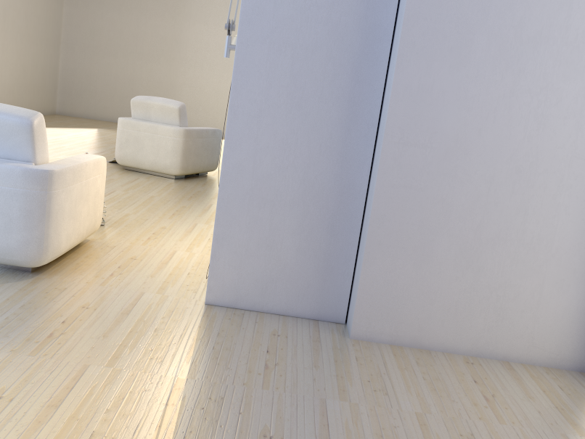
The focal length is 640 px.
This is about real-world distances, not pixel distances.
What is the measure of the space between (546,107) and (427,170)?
0.57m

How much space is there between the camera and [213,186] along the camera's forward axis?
6.96 metres

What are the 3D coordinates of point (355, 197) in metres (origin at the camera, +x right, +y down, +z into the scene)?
(0.30, -0.11, 3.14)

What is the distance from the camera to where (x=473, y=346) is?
3.08 metres

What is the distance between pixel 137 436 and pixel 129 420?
0.32ft

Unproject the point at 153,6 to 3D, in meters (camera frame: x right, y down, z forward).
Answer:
(-2.82, -4.32, 12.94)

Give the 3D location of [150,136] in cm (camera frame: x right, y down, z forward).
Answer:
(-155, -91, 695)

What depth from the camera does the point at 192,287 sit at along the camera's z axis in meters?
3.48

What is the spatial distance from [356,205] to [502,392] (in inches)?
41.6

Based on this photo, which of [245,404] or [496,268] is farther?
[496,268]

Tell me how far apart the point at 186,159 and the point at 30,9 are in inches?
256

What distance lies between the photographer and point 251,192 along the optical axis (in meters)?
3.14

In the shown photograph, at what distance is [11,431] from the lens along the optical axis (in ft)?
6.26

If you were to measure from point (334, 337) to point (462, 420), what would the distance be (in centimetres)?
79

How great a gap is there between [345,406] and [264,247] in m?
1.03

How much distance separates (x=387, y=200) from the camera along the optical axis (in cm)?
295

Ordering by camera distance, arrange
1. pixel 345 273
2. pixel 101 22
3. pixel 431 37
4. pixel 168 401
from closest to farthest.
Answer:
pixel 168 401 < pixel 431 37 < pixel 345 273 < pixel 101 22

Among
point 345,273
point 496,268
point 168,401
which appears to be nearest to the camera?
point 168,401

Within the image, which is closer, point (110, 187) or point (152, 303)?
point (152, 303)

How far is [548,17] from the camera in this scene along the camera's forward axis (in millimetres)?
2790

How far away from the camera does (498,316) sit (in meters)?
3.05

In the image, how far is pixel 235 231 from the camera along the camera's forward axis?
318cm

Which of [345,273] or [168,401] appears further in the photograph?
[345,273]
